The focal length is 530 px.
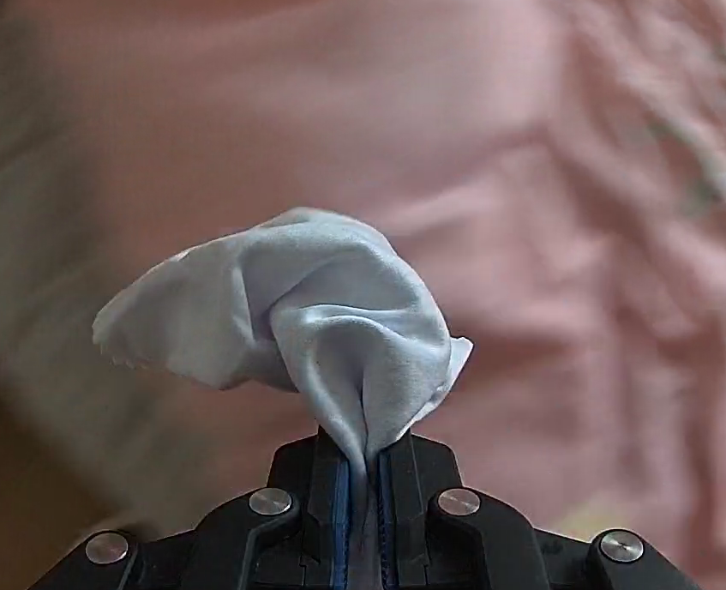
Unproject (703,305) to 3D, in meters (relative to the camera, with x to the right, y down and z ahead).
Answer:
(0.185, 0.009, 0.244)

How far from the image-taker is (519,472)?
0.193 m

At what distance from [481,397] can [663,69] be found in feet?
0.920

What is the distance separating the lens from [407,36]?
18.3cm

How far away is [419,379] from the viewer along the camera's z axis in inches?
4.10

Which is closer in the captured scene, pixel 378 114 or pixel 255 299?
pixel 255 299

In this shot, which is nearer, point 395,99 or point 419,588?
point 419,588

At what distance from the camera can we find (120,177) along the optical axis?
177 millimetres

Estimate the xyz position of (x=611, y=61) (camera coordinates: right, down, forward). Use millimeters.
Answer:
(147, -135, 263)

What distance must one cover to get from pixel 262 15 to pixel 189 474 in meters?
0.204

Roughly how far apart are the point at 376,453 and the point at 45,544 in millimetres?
740

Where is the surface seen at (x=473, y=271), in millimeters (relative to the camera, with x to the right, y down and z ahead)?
(41, -8, 192)

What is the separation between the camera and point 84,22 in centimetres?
17.1

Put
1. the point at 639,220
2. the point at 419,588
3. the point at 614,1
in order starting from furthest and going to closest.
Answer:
the point at 614,1, the point at 639,220, the point at 419,588

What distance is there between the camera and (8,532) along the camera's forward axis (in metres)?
0.575

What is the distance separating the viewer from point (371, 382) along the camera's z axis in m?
0.102

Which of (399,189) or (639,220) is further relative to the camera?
(639,220)

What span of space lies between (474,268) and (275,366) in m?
0.109

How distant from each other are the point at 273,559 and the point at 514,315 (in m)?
0.150

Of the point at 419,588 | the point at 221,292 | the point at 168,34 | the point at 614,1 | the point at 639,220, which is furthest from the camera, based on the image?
the point at 614,1

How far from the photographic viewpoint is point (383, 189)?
0.580 feet

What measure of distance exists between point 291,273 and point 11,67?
0.913 ft

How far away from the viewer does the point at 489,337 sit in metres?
0.193
